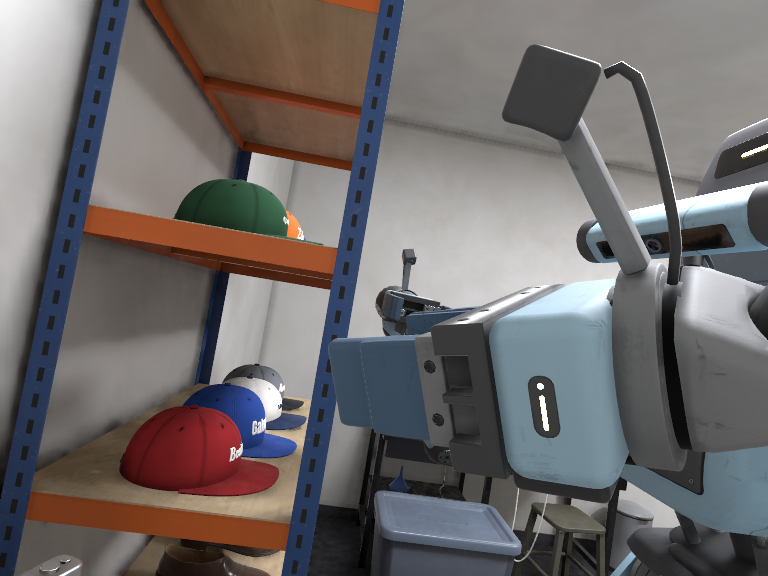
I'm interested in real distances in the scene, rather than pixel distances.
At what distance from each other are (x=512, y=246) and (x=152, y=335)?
2349mm

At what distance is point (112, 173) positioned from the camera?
833 millimetres

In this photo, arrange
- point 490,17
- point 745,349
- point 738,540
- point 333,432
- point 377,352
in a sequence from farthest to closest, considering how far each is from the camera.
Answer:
point 333,432, point 490,17, point 738,540, point 377,352, point 745,349

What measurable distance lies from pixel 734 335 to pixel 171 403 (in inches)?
52.80

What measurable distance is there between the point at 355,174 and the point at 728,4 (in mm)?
1666

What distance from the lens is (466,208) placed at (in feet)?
9.740

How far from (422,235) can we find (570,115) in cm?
281.4

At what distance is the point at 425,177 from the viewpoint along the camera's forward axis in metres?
2.952

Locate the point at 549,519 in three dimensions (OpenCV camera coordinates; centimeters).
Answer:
(80.2, 112.2, 224.5)

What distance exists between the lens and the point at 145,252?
102.1 cm

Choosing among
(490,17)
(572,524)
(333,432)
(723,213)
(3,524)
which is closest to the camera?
(723,213)

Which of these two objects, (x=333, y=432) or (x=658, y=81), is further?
(x=333, y=432)

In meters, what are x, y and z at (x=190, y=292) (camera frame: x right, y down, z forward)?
(-0.570, 0.013, 1.364)

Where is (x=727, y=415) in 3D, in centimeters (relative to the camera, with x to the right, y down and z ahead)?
(9.3, 3.4, 12.5)

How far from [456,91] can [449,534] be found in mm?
2114

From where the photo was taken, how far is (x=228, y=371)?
80.65 inches

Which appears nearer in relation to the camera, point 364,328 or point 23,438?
point 23,438

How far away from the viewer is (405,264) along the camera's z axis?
887 mm

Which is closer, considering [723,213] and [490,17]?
[723,213]

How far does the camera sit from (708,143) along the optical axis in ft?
8.418

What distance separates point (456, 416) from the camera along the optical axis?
0.552ft

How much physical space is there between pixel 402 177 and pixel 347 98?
71.99 inches

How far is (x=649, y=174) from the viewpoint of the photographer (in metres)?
3.089
